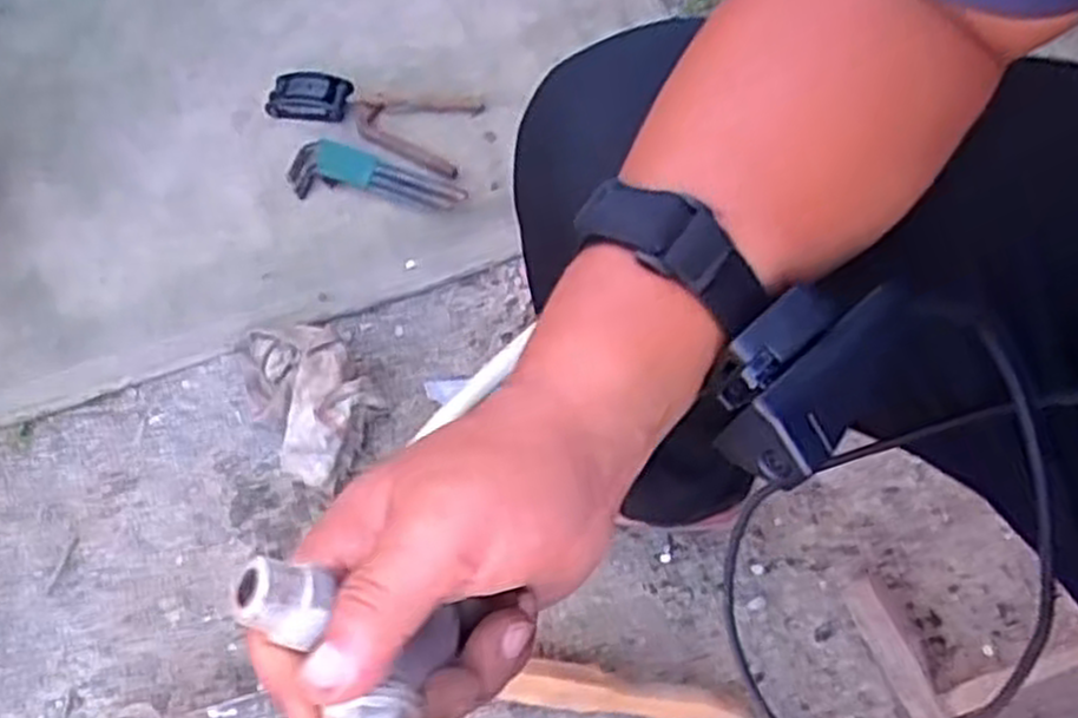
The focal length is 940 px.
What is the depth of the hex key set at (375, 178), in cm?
97.1
